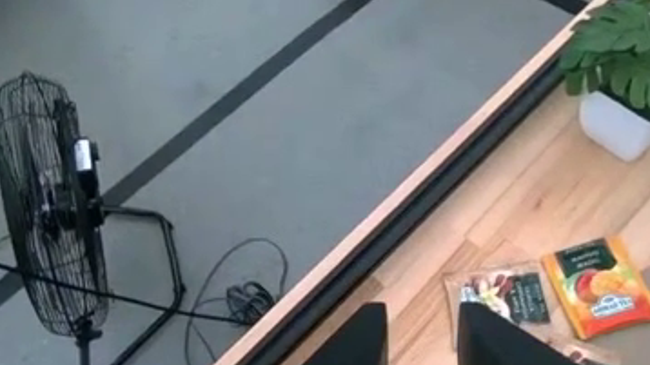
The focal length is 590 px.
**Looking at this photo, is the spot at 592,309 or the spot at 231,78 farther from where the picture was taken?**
the spot at 231,78

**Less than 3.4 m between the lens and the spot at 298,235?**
yep

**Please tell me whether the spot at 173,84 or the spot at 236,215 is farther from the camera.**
the spot at 173,84

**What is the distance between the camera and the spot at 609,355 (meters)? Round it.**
around 0.4 m

